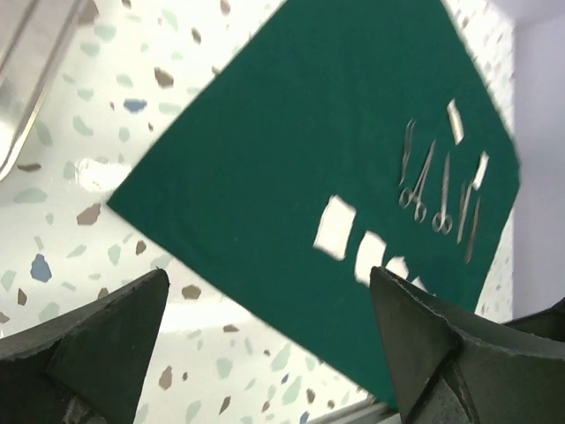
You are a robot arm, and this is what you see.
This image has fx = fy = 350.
Operator: Is the surface at (154, 22) more distant from the camera than 200 mm?
Robot: yes
Operator: Roughly how much farther back than the surface at (440, 367) is the surface at (145, 85)?
Robot: 224 mm
Operator: What distance separates the surface at (212, 79) from the camera?
Robot: 345 mm
